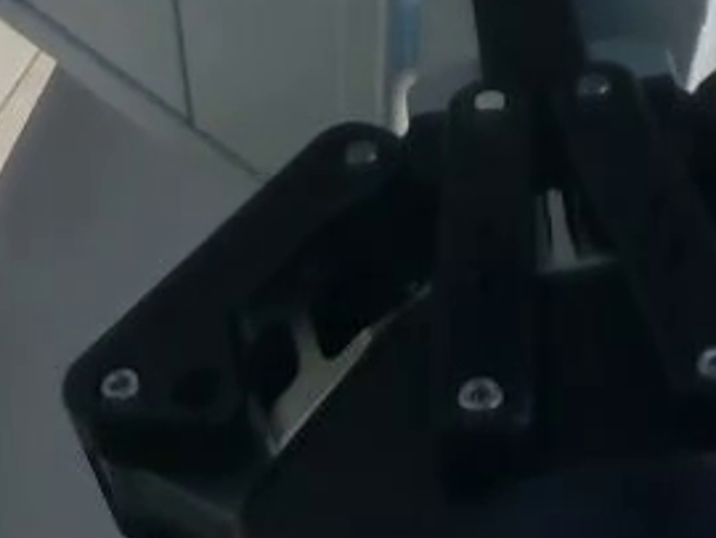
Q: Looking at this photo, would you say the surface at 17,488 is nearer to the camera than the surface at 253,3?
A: No.
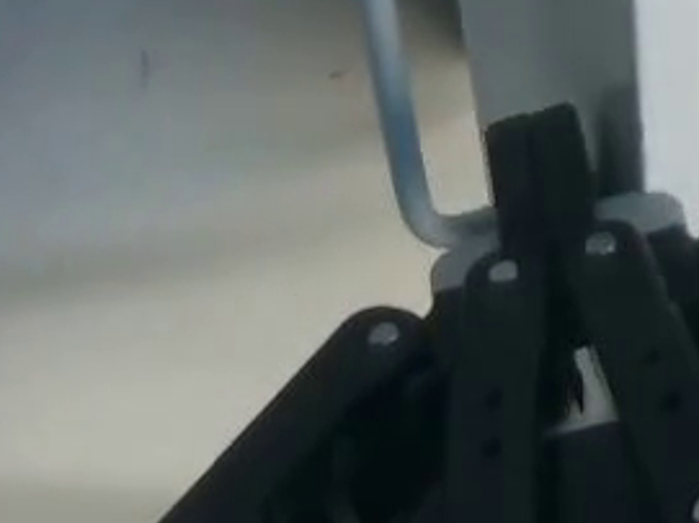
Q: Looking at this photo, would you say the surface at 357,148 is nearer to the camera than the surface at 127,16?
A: No.
